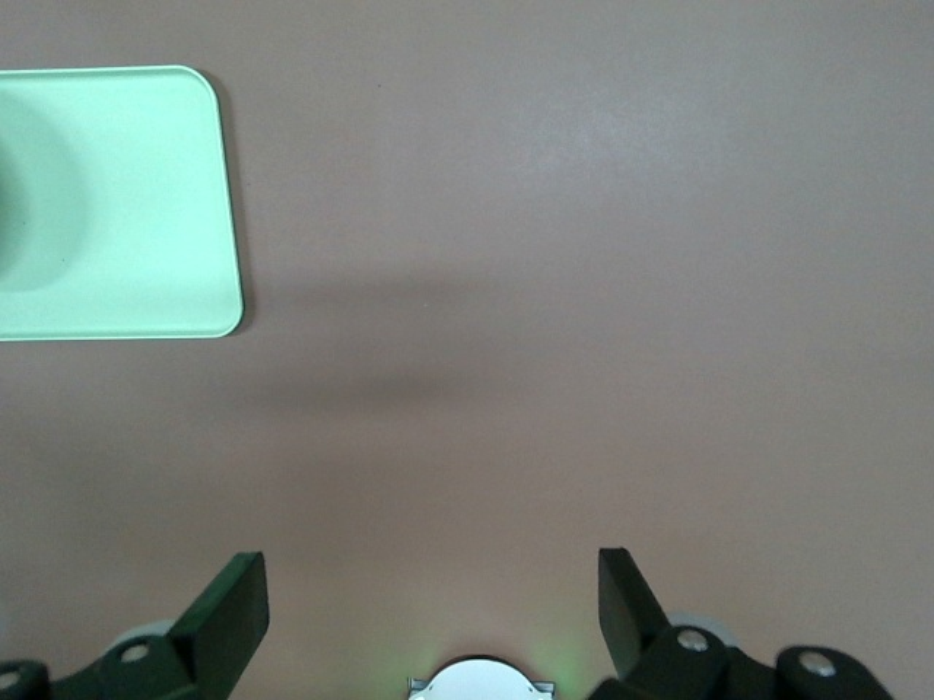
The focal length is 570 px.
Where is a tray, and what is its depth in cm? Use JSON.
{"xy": [118, 248], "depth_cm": 58.3}
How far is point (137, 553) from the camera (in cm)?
68.0
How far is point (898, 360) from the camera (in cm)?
57.4
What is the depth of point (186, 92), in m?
0.54
